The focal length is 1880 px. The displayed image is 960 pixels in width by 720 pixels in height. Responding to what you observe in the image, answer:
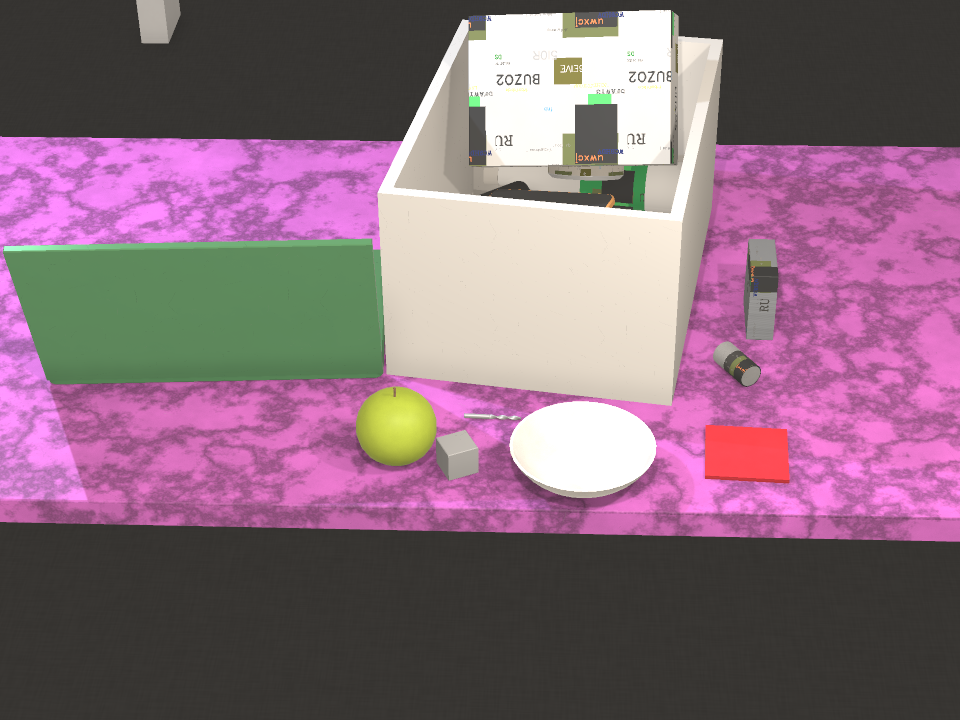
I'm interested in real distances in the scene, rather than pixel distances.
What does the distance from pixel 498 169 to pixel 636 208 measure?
16.7 cm

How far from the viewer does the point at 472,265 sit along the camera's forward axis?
1869 millimetres

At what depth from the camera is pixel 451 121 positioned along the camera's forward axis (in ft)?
6.885

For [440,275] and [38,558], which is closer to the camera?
[440,275]

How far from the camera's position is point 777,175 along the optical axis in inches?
90.52

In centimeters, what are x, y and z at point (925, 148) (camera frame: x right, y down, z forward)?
(55.8, -26.5, 234.9)

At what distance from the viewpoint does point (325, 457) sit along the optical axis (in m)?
1.857

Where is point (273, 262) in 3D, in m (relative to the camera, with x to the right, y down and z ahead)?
(-0.198, -0.094, 1.801)

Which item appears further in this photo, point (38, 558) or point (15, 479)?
point (38, 558)

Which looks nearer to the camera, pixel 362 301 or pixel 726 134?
pixel 362 301

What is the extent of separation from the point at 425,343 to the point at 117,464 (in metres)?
0.336

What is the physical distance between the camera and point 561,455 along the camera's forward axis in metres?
1.848

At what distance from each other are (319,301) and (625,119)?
39.6cm

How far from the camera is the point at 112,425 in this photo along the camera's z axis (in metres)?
1.904

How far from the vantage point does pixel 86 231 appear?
7.258ft

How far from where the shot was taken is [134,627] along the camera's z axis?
282.5 centimetres

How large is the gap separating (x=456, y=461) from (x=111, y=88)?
268.1 cm
